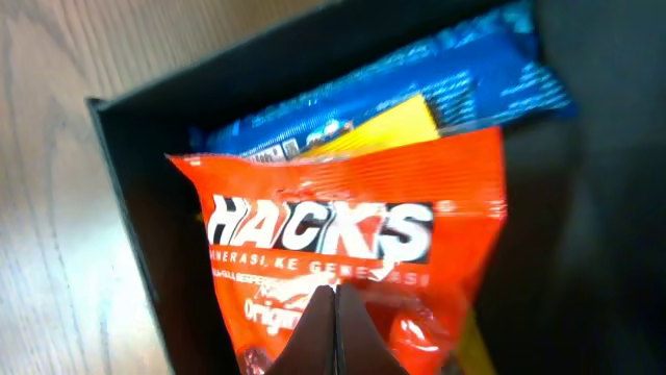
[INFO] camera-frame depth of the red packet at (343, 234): 0.111 m
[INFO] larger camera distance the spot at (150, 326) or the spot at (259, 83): the spot at (150, 326)
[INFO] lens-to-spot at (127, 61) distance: 0.213 m
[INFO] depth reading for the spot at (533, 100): 0.130 m
